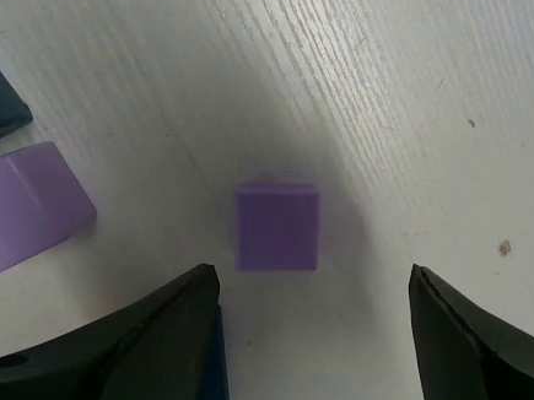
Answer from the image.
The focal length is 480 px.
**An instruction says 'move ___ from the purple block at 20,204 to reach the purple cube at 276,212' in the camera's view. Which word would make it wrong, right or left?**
Left.

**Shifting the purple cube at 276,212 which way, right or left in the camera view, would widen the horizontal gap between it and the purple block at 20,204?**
Right.

